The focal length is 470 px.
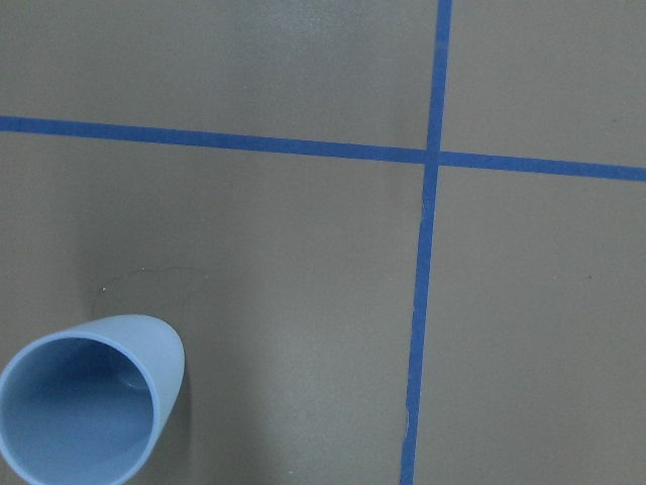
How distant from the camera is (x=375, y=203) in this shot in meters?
0.335

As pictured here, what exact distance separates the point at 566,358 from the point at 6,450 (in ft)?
1.198

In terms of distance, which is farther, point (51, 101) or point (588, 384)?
point (588, 384)

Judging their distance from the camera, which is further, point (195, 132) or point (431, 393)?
point (431, 393)

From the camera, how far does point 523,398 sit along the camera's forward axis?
35.1 centimetres

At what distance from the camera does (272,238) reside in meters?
0.332

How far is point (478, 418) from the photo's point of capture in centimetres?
35.0

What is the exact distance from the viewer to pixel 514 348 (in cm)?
34.9

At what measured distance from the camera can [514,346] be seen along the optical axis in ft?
1.143

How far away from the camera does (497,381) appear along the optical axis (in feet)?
1.145

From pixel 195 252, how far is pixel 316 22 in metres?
0.182

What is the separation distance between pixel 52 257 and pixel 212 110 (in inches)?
5.90

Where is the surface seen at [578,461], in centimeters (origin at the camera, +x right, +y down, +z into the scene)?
(19.6, 16.9, 35.5)

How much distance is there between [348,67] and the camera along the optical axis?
0.329 meters

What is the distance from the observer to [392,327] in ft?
1.120

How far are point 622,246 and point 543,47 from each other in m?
0.158

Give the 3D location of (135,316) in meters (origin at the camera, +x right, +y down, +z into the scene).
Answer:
(-0.128, 0.052, 0.318)

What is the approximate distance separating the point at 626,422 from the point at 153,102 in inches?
16.65

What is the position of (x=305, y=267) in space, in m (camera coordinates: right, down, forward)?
(-0.013, 0.019, 0.335)

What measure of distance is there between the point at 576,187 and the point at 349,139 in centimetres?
17.2

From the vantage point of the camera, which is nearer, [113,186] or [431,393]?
[113,186]
